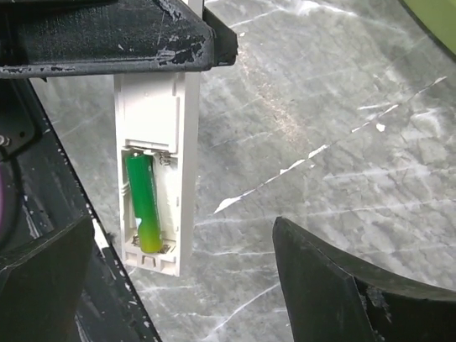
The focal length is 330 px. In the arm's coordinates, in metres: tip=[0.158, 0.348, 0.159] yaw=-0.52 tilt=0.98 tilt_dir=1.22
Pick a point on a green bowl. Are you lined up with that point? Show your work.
Green bowl: at (432, 1)
Spot straight below the gripper: (181, 224)
Offset right in the image ≈ 0.144 m
Offset up in the image ≈ 0.145 m
Image right, in the arm's axes = (cos(yaw), sin(yaw)) = (cos(-0.52), sin(-0.52)) = (0.868, -0.497)
Image up, in the arm's axes = (-sin(yaw), cos(yaw)) = (0.497, 0.868)
Move = offset right · image right + offset up · image up = 0.144 · (0.868, -0.497) + 0.145 · (0.497, 0.868) = (0.197, 0.054) m
Target = tip + move = (0.158, 0.348) + (0.197, 0.054) = (0.355, 0.402) m
Length of the move = √(0.197² + 0.054²) = 0.204 m
Lined up (within 0.02 m)? 0.204 ≥ 0.02, so no
